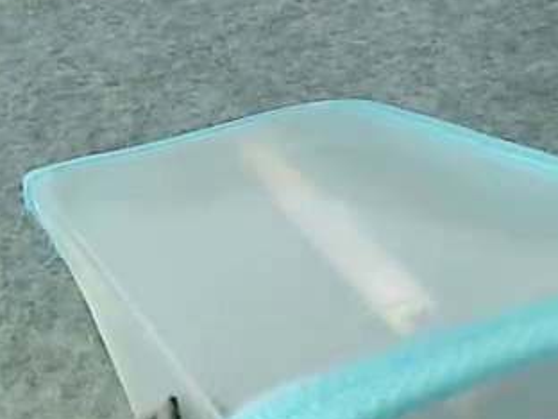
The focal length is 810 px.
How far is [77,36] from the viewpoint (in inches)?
13.85

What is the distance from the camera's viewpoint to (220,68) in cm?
33.0

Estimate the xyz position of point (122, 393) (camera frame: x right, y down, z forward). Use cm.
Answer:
(-4.5, 5.3, 22.8)

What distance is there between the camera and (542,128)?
0.957 feet

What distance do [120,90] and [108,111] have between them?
0.042 ft

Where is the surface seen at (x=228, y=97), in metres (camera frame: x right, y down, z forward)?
(-0.020, -0.043, 0.317)

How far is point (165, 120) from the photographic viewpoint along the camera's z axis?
1.018 feet

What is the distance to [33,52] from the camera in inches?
13.61

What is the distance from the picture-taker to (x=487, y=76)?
12.34 inches

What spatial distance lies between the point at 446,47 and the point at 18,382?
0.675ft

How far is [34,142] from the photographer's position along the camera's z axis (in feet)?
1.007

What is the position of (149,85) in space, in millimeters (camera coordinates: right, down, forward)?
(-52, -49, 326)

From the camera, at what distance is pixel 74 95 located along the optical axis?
0.324 meters

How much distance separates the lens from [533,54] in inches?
12.58

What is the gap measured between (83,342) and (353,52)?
0.534 ft
